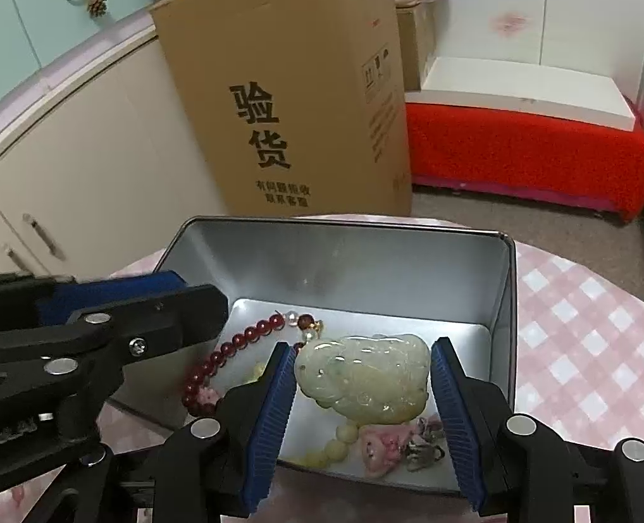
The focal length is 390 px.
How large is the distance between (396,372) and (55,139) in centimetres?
77.1

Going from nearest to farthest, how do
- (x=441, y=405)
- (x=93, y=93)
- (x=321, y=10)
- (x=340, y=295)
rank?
(x=441, y=405)
(x=340, y=295)
(x=321, y=10)
(x=93, y=93)

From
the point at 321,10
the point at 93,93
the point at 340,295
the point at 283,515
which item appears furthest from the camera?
the point at 93,93

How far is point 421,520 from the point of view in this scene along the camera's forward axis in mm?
131

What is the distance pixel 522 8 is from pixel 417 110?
0.547 metres

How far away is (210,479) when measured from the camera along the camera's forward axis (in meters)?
0.067

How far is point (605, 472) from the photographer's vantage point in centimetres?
5.7

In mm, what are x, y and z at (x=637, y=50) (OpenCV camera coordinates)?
(1030, -716, 834)

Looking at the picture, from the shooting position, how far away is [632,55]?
0.862 metres

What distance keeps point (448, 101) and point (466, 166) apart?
0.211 meters

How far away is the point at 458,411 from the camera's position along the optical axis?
0.084 meters

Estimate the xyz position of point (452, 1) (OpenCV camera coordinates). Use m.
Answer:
(0.410, -0.868, 1.037)

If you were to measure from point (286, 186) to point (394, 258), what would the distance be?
2.659ft

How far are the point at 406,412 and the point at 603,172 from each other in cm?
116.5

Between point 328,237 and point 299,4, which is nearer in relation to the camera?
point 328,237

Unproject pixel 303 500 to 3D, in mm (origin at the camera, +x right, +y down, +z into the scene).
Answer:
(-10, 104, 148)

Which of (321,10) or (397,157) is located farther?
(397,157)

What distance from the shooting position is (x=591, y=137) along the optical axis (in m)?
0.849

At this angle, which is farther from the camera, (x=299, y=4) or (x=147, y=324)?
(x=299, y=4)

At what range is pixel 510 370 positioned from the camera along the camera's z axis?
0.099 m

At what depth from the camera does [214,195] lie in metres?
1.071

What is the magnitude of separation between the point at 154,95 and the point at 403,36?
656 mm

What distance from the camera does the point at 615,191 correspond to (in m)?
0.930
